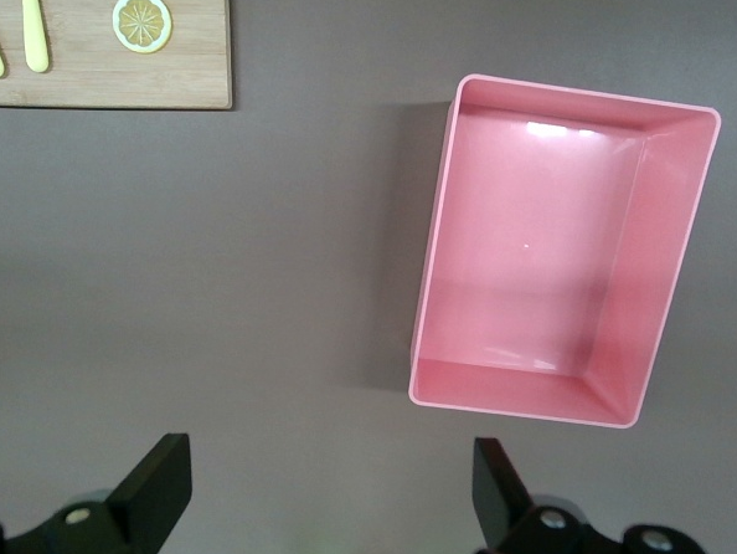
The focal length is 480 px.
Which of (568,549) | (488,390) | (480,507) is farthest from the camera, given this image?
(488,390)

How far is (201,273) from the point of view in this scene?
0.566 metres

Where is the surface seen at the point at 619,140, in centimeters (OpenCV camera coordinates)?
(27.8, -15.0, 52.6)

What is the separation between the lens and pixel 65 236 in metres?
0.556

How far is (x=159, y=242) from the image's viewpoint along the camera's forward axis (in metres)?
0.558

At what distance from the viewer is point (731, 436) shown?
613 millimetres

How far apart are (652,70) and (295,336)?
49.7 centimetres

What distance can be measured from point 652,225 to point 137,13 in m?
0.581

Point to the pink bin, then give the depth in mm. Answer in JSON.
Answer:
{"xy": [552, 251], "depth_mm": 557}

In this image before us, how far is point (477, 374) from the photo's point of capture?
56.7cm

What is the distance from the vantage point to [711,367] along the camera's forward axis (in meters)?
0.591

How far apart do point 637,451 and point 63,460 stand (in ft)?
2.453

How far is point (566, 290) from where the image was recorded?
567mm

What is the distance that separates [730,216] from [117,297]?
0.725 metres

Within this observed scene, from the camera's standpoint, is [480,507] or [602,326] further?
[602,326]

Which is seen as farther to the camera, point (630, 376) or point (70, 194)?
point (70, 194)

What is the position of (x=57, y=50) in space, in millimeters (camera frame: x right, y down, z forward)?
(-325, -237, 494)

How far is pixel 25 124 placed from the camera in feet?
1.724
